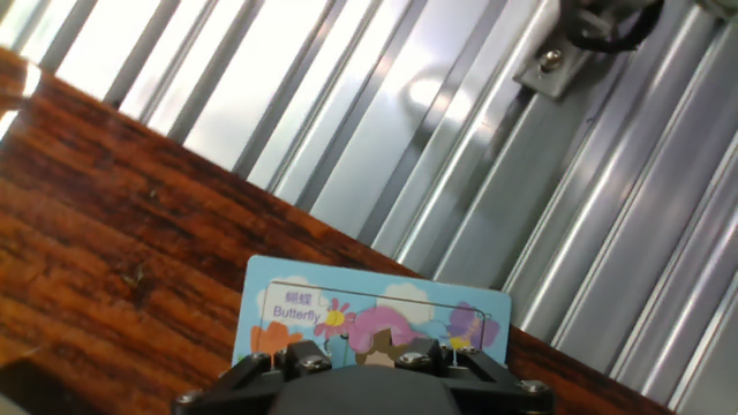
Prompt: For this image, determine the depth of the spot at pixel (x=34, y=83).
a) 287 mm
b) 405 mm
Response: a

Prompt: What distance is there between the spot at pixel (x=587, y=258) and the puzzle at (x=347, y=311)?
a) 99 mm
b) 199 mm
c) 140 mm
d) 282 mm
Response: c

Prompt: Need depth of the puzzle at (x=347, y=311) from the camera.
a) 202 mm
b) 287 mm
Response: b

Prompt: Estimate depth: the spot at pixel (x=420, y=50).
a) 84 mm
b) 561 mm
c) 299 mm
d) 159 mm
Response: c

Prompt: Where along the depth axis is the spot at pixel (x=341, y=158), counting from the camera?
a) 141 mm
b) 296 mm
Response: b

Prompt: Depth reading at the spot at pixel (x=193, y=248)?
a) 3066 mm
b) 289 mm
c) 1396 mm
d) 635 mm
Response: b

